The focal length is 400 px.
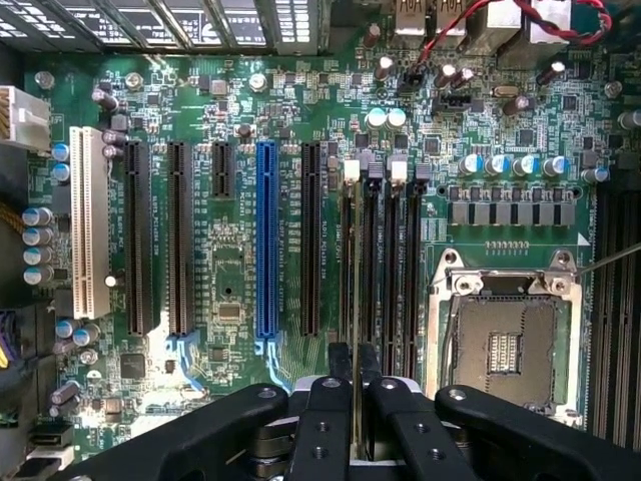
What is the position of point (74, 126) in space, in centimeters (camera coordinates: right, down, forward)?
(-11.4, -5.5, 18.2)

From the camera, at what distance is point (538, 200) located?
0.189m

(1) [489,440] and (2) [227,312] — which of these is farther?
(2) [227,312]

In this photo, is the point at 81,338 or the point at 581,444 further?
the point at 81,338

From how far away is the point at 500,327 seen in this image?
0.626 ft

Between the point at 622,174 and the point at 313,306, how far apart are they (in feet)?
0.513

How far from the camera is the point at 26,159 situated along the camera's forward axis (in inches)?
7.16

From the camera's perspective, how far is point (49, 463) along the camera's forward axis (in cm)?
18.1

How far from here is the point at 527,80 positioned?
186 millimetres

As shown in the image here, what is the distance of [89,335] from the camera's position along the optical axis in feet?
0.593

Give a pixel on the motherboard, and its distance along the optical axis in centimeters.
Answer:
(231, 100), 18.4 centimeters

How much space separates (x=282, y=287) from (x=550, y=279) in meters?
0.128

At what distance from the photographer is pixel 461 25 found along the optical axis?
0.551 feet

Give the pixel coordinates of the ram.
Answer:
(356, 272)

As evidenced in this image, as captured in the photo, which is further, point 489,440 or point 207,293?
point 207,293

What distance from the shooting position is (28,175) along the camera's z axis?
18.2 cm

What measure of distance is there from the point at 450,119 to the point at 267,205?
0.095 m

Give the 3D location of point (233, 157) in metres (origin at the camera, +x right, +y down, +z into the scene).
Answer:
(-0.040, -0.041, 0.184)

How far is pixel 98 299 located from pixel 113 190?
51 millimetres
